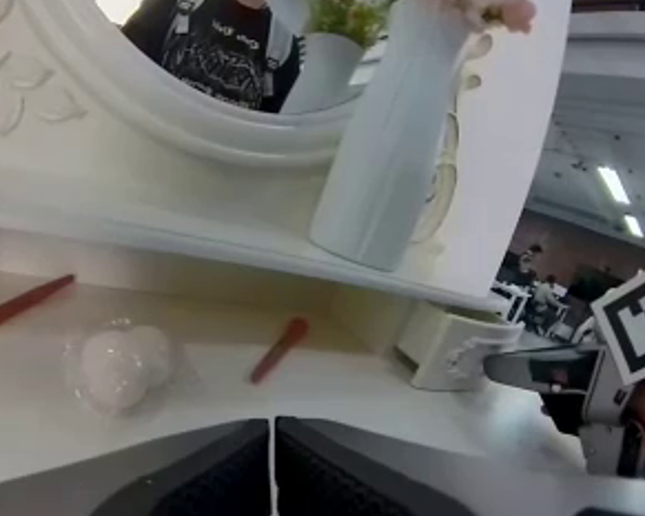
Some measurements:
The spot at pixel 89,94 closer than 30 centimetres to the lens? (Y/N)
Y
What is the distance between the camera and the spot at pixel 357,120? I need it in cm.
The depth of the spot at pixel 357,120 is 27.6 centimetres.
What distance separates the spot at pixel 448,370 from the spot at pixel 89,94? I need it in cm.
Taking depth into account, the spot at pixel 448,370 and the spot at pixel 89,94 are 39.5 centimetres apart.
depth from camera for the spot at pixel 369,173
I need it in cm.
The distance between the lens and the spot at pixel 369,173 is 26.9 centimetres.
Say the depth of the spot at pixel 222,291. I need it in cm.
Along the camera's viewing axis, the spot at pixel 222,291 is 31.9 centimetres out.
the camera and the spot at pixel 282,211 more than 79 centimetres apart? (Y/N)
N
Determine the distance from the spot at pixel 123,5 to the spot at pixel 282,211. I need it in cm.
The estimated distance from the spot at pixel 282,211 to the spot at pixel 123,5 is 24.3 centimetres.
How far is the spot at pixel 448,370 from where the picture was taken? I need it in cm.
The range from the camera to the spot at pixel 448,370 is 30.8 centimetres.
